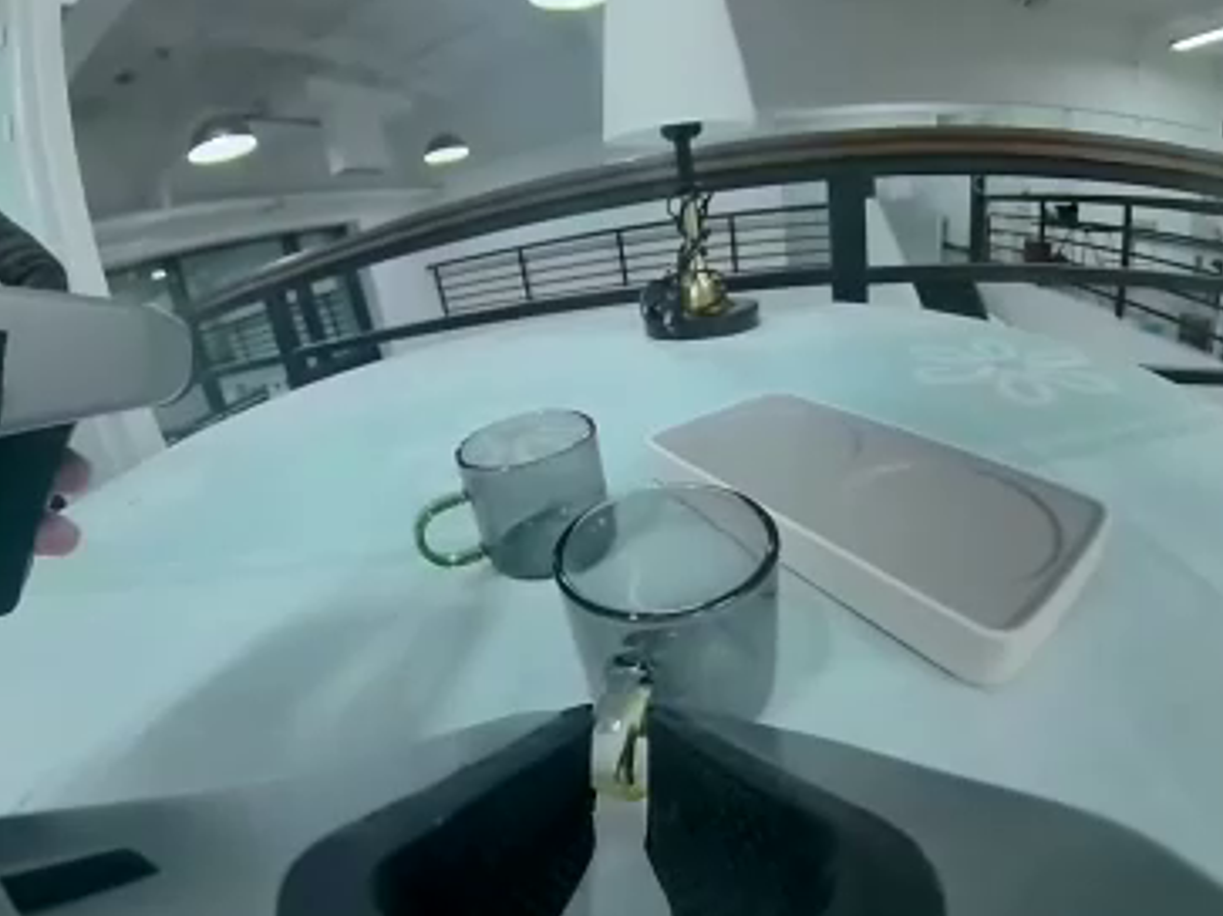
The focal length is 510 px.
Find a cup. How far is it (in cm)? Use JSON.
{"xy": [534, 469], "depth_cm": 17.3}
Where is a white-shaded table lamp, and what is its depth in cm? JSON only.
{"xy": [675, 75], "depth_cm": 39.4}
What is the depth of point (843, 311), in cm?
53.7
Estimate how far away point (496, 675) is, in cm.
15.1
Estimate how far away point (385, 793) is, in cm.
11.5
